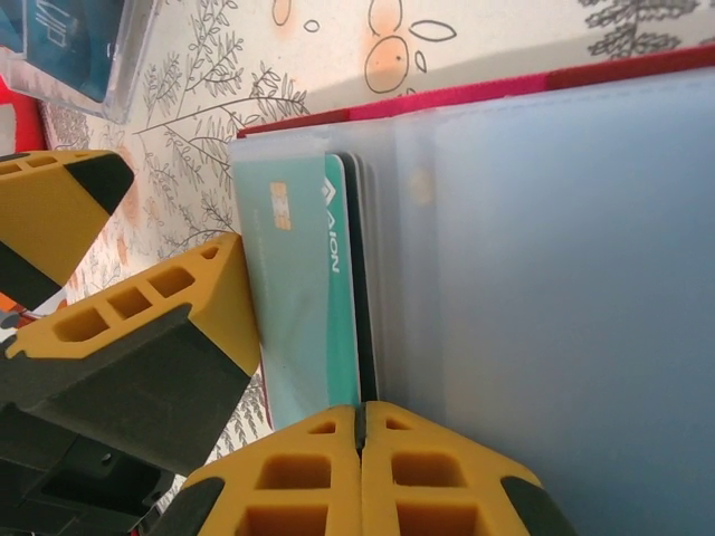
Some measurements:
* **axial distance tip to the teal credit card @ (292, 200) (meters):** 0.033
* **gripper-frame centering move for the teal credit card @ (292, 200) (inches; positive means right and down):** -0.7, -1.6
